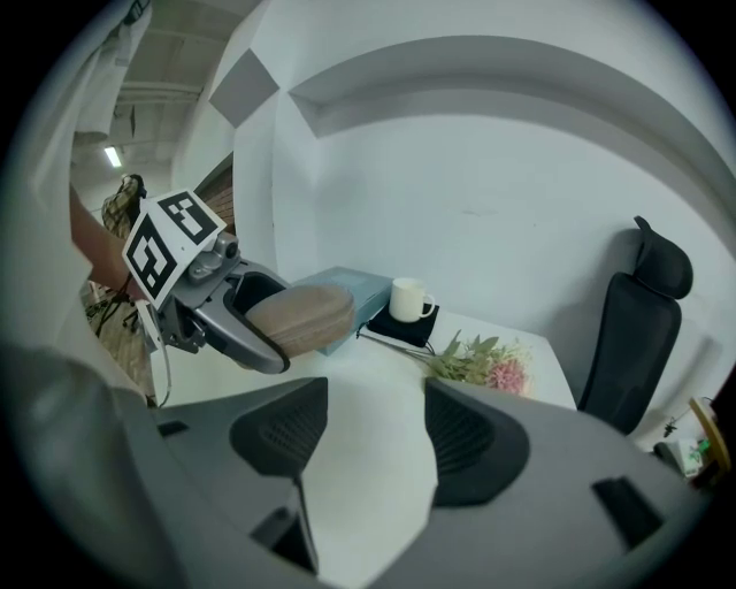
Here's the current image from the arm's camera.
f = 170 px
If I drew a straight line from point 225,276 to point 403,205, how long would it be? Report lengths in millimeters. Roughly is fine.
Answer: ~492 mm
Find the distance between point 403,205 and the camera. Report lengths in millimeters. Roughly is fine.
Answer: ~495 mm
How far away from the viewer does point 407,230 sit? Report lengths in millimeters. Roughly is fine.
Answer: ~515 mm
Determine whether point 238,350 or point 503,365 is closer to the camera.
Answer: point 238,350
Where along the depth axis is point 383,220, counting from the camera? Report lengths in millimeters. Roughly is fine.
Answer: ~539 mm
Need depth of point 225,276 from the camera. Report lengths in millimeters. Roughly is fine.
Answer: ~158 mm
